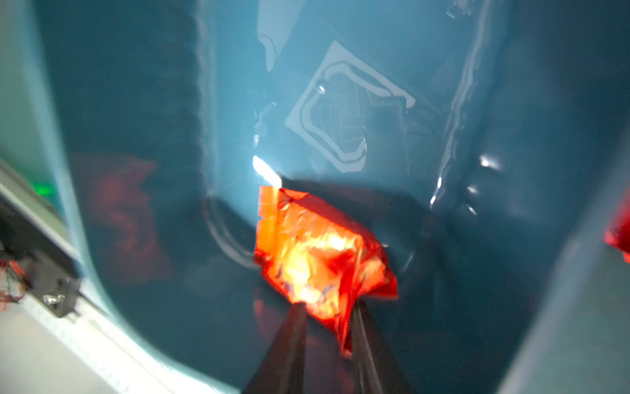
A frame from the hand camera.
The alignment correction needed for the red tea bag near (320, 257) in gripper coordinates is 0.1cm to the right and 2.2cm up.
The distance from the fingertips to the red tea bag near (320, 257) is 2.5cm.
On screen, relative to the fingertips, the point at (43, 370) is lower.
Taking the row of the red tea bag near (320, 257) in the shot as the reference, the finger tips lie below it.
